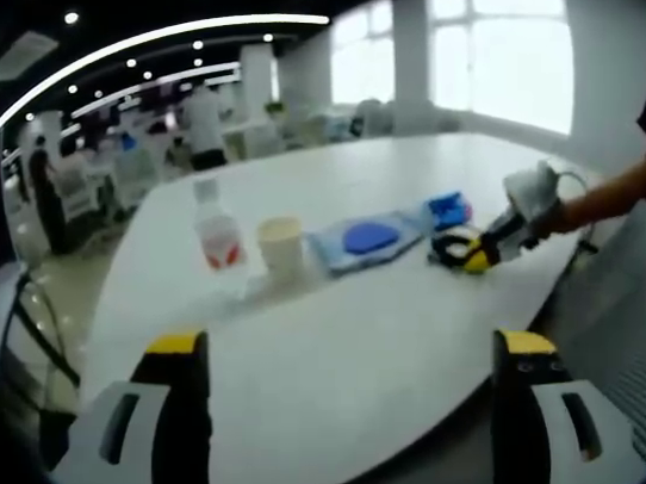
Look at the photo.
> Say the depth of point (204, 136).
237cm
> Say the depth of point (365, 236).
45cm
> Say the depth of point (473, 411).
18cm
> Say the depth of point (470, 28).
162cm
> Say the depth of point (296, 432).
19cm
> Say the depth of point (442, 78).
228cm
